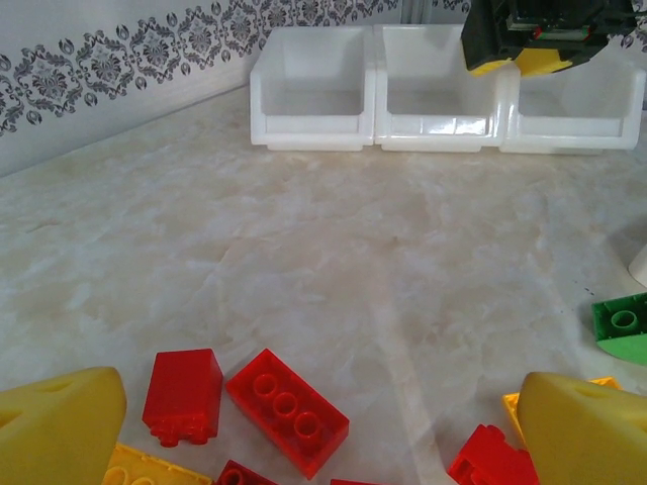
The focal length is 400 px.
<question>Could a parallel gripper set to 0.01 m close around the long red brick near <287, 411>? (yes/no)</question>
<answer>no</answer>
<question>Calculate the distance from the long red brick near <287, 411> to the green brick near <626, 323>. Answer in meters. No need to be exact.</question>
<answer>0.22</answer>
<question>Width across the shorter red brick near <184, 395>, please. Answer in meters. No need to be exact.</question>
<answer>0.04</answer>
<question>Please tell me how long the long red brick near <287, 411> is. Answer in meters. No need to be exact.</question>
<answer>0.07</answer>
<question>What distance is the shorter red brick near <184, 395> from the camera at? Answer in meters. No need to be exact.</question>
<answer>0.21</answer>
<question>Which is closer to the camera if you compare the long red brick near <287, 411> and the green brick near <626, 323>?</question>
<answer>long red brick</answer>
